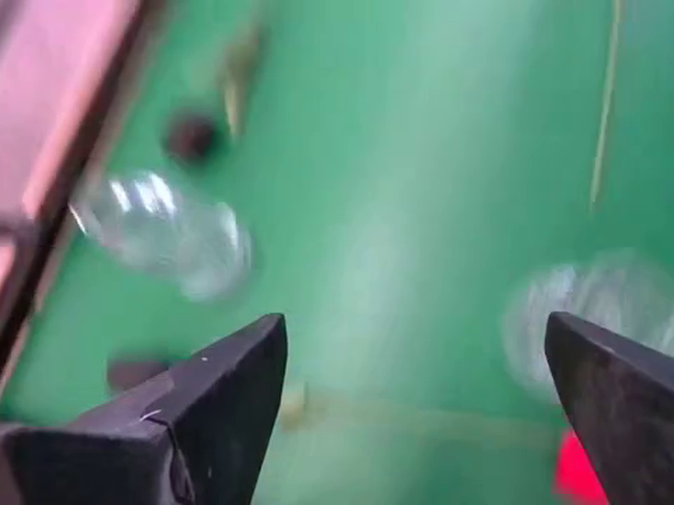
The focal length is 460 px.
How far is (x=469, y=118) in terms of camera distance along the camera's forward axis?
0.36m

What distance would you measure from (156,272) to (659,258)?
38.7 cm

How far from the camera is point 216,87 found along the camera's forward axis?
388 millimetres

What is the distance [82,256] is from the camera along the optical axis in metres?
0.40

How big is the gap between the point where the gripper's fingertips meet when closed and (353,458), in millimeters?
244

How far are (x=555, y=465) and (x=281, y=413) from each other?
19.3 centimetres

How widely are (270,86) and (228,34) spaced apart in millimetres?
72

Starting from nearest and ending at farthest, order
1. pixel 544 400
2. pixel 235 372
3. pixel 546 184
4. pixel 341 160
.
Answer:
pixel 235 372, pixel 544 400, pixel 546 184, pixel 341 160

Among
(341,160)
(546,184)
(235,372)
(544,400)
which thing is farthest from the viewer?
(341,160)

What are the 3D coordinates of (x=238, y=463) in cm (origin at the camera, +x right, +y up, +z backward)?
(-1.7, -3.7, -8.1)

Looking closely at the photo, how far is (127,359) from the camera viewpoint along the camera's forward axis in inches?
14.06

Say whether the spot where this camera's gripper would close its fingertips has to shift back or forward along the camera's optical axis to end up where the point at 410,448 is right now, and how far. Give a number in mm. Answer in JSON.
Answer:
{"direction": "forward", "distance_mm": 204}

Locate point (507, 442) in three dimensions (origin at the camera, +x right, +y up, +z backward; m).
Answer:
(0.117, -0.131, -0.301)

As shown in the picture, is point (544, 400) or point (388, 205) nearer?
point (544, 400)

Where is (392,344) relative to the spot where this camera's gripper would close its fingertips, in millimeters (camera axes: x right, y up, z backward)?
(22, -48, -225)

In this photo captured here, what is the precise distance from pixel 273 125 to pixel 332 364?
0.679ft

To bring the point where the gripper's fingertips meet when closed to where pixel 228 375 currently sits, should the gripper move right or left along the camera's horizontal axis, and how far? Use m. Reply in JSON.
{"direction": "left", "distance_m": 0.037}

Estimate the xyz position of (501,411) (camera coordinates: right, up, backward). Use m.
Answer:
(0.115, -0.111, -0.306)

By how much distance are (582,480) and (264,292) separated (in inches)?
10.17

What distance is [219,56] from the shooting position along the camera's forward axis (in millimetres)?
425

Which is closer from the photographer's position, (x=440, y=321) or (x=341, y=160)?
(x=440, y=321)

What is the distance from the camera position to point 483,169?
1.155 ft

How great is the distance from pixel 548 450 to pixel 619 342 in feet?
0.85

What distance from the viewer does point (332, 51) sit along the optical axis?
40.5 centimetres

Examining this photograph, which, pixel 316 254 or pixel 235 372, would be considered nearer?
pixel 235 372

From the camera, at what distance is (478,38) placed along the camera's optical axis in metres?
0.38

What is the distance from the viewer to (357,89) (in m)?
0.39
